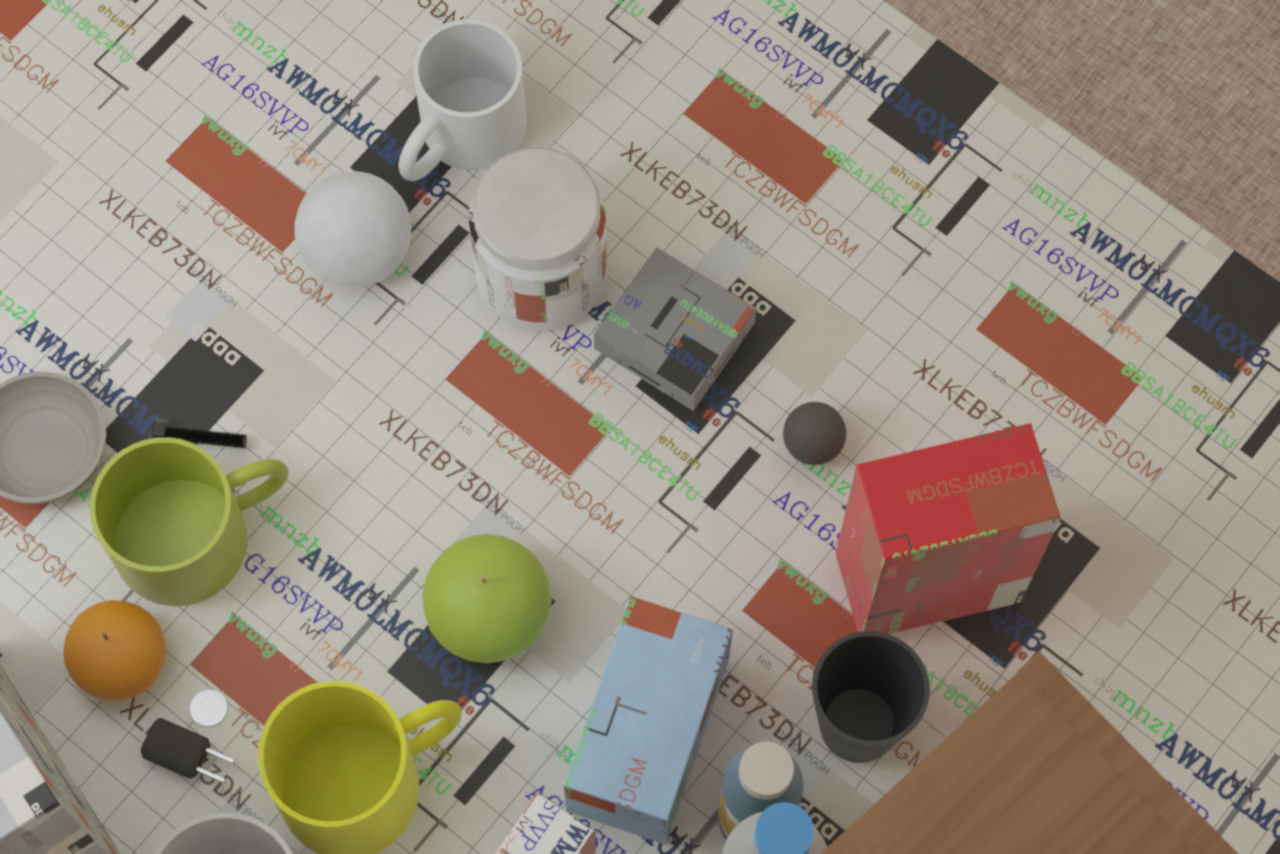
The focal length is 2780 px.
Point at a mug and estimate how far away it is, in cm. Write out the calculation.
Position in the image: (346, 765)
Edges: (258, 753), (418, 783)
Size in the image = √((418 - 258)² + (783 - 753)²) = 163 px
Physical size ≈ 9.5 cm
Distance = focal length · physical size / size in the image = 2780 · 9.5 / 163 = 162.0 cm
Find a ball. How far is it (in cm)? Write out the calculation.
Position in the image: (353, 229)
Edges: (295, 230), (410, 230)
Size in the image = 410 - 295 = 115 px
Physical size ≈ 7.2 cm
Distance = focal length · physical size / size in the image = 2780 · 7.2 / 115 = 174.1 cm
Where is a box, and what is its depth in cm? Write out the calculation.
Position in the image: (674, 328)
Edges: (622, 295), (727, 361)
Size in the image = √((727 - 622)² + (361 - 295)²) = 124 px
Physical size ≈ 7.9 cm
Distance = focal length · physical size / size in the image = 2780 · 7.9 / 124 = 177.1 cm
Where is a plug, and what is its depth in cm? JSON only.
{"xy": [178, 749], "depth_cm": 166.7}
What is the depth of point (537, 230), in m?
1.68
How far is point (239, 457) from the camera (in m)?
1.75
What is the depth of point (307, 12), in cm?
185.3
